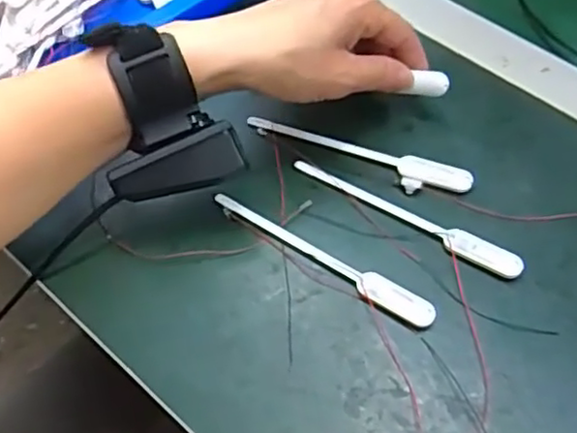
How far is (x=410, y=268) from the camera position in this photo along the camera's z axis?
1.219 ft

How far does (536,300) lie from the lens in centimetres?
35.7

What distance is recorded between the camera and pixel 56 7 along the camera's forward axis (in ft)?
1.480

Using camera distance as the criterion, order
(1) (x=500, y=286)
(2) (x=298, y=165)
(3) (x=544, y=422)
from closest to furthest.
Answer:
(3) (x=544, y=422), (1) (x=500, y=286), (2) (x=298, y=165)

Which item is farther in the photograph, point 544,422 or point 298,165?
point 298,165

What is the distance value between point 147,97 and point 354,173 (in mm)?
137

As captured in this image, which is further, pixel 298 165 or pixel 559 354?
pixel 298 165

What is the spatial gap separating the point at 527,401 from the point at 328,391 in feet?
0.327

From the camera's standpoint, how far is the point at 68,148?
1.085 ft

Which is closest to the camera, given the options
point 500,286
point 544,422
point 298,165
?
point 544,422

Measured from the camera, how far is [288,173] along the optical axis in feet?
1.346

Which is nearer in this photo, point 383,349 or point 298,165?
point 383,349

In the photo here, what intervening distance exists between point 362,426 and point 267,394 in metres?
0.051

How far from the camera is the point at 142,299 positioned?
1.227 ft

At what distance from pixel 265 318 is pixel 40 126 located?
0.152 metres

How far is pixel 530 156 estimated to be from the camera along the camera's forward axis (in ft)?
1.348

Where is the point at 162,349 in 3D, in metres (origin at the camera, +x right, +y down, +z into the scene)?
(-0.069, 0.072, 0.359)

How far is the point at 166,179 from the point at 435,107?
0.186m

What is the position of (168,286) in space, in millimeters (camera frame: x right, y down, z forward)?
(-68, 40, 377)

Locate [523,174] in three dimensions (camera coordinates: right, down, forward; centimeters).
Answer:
(14.3, -2.5, 40.2)

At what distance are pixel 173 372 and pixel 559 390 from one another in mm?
199

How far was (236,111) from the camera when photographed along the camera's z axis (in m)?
0.430

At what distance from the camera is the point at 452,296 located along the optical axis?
0.363 metres
